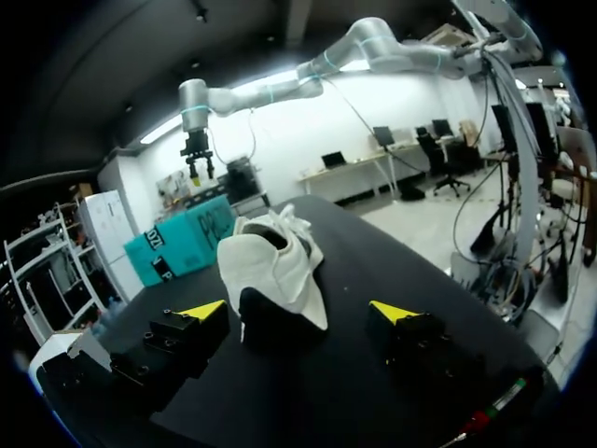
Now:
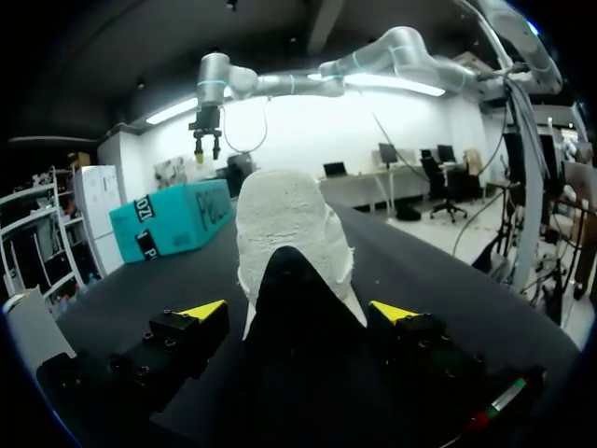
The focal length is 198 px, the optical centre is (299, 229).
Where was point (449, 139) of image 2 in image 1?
[443, 113]
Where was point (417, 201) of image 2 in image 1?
[419, 179]
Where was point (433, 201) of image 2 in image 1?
[435, 177]
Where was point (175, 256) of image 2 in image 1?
[189, 275]
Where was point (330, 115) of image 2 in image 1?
[321, 106]
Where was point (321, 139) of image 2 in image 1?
[315, 132]
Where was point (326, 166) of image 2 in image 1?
[324, 158]
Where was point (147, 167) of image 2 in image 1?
[150, 185]
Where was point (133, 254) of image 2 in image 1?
[152, 278]
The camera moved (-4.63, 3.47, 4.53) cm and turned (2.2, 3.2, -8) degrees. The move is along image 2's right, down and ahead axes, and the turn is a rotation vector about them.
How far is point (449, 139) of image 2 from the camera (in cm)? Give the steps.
Match in image 1: (443, 113)
Lens distortion: too large to triangulate
Depth ≈ 323.8 cm
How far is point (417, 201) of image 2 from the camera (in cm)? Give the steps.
Match in image 1: (419, 179)
Lens distortion: too large to triangulate
Depth ≈ 356.0 cm
